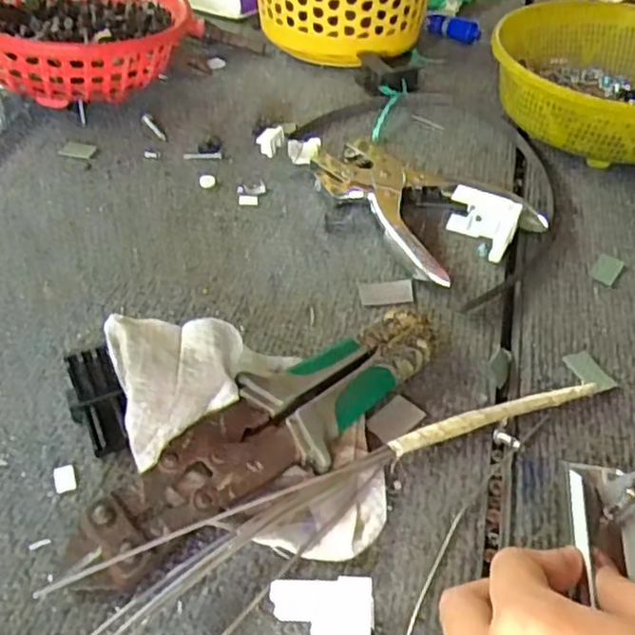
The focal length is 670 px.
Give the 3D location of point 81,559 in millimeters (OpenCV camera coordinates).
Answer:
(-94, 96, 267)

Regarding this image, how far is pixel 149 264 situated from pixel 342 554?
225 millimetres

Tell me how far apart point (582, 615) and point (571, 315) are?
0.22 m

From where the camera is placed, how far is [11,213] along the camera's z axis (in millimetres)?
459

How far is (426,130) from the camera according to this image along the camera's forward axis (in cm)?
54.3

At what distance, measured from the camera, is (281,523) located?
0.28 m

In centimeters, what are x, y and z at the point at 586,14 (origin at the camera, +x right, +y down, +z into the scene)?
(23.2, -26.1, 58.1)

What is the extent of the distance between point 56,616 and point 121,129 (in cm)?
39.7

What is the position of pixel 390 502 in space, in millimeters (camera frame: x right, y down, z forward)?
(32, 81, 294)

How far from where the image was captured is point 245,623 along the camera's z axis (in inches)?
10.13

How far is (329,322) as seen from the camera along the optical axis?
377 millimetres

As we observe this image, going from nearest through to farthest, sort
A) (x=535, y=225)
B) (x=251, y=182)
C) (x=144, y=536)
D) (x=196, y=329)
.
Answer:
(x=144, y=536) < (x=196, y=329) < (x=535, y=225) < (x=251, y=182)

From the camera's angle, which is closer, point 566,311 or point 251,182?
point 566,311

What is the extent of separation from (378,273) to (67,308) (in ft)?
0.60

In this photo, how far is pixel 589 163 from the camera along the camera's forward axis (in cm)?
49.9

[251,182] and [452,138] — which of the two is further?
[452,138]

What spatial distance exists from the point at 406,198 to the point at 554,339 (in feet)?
0.48

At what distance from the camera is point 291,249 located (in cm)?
42.8

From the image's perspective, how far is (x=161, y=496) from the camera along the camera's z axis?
0.937 ft

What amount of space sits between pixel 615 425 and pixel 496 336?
0.07 metres

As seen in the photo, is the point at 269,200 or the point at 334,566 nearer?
the point at 334,566

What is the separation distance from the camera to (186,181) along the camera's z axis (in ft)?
1.60

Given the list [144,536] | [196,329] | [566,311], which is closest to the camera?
[144,536]
